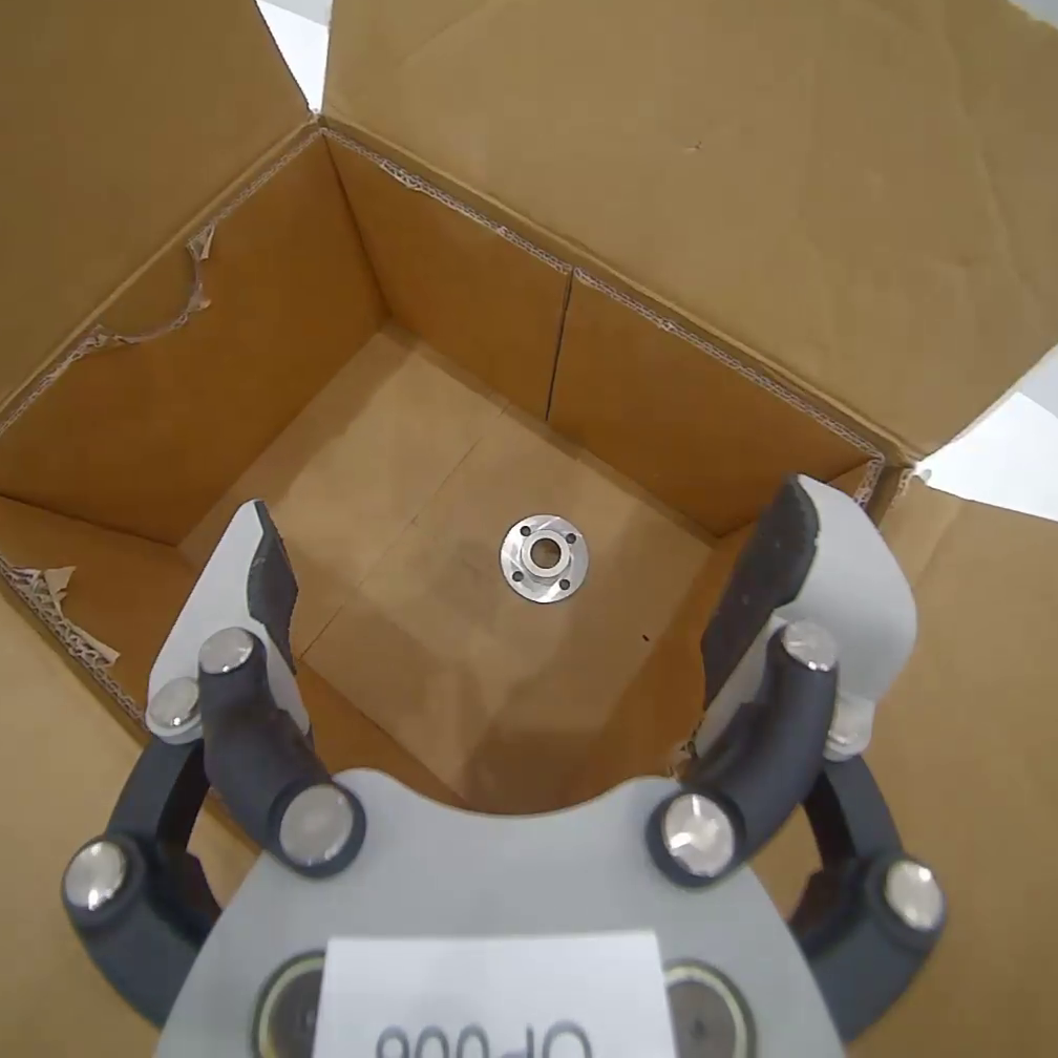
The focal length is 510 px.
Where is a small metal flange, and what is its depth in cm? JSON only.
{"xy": [544, 551], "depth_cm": 33.2}
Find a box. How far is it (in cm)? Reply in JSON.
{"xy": [618, 244], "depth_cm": 19.6}
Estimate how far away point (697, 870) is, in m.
0.05
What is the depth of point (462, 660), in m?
0.31
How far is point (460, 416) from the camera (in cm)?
36.1
